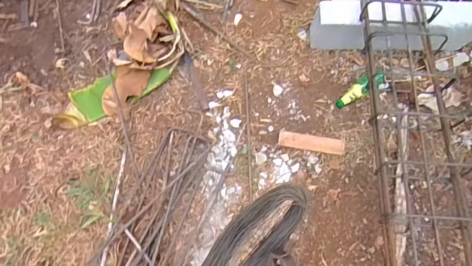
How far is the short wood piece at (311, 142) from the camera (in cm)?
126.7
